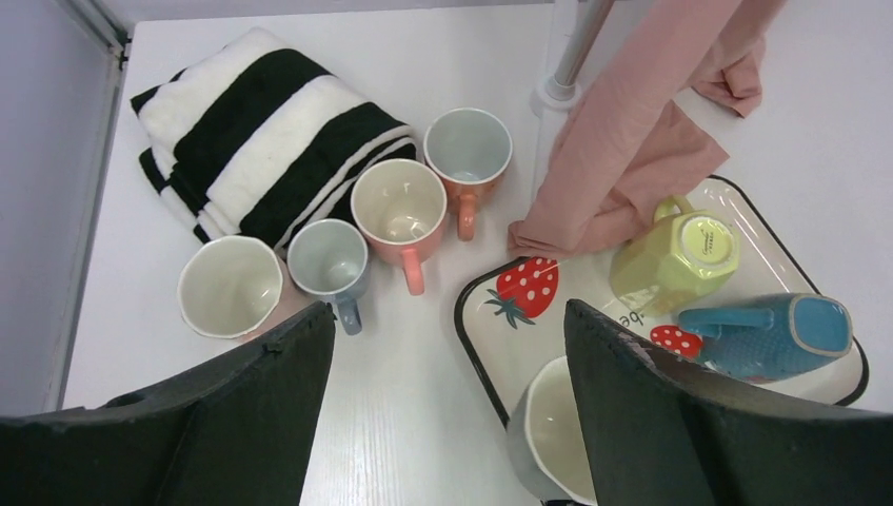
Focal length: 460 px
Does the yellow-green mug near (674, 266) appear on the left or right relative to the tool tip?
The yellow-green mug near (674, 266) lies to the gripper's right.

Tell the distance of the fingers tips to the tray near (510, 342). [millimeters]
From the fingertips, the distance to the tray near (510, 342) comes to 316 mm.

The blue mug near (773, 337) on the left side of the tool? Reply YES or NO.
NO

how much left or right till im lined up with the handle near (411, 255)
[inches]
The left/right displacement of the handle near (411, 255) relative to the tool tip is 1.3 in to the left.

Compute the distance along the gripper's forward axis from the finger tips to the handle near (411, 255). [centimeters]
The forward distance from the fingertips along the gripper's pointing direction to the handle near (411, 255) is 16.6 cm.

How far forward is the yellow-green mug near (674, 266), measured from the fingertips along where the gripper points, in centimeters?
Ignoring sideways offset, the yellow-green mug near (674, 266) is ahead of the fingertips along the tool axis by 14.9 cm.

